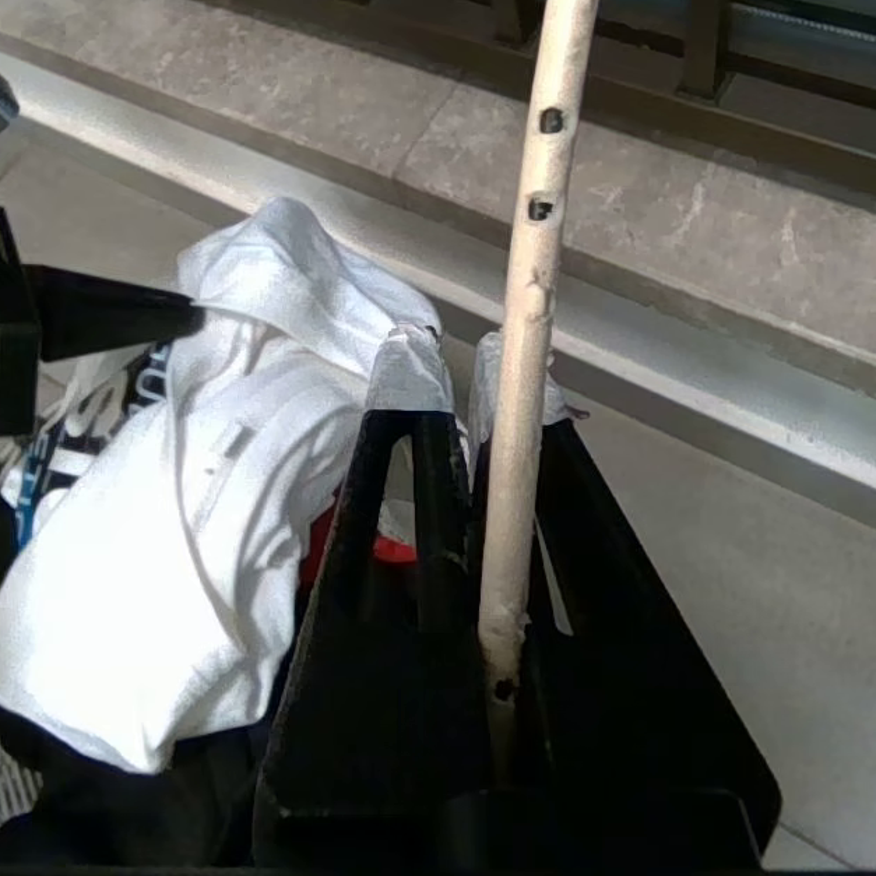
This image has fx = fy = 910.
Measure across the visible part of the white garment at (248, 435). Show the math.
True size ~ 27.5 cm
Opposite edges: (75, 749), (350, 253)
Size in the image = sqrt((350 - 75)**2 + (749 - 253)**2) = 567 px
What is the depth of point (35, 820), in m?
0.491
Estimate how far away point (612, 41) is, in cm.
57.0
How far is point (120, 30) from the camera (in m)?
0.789
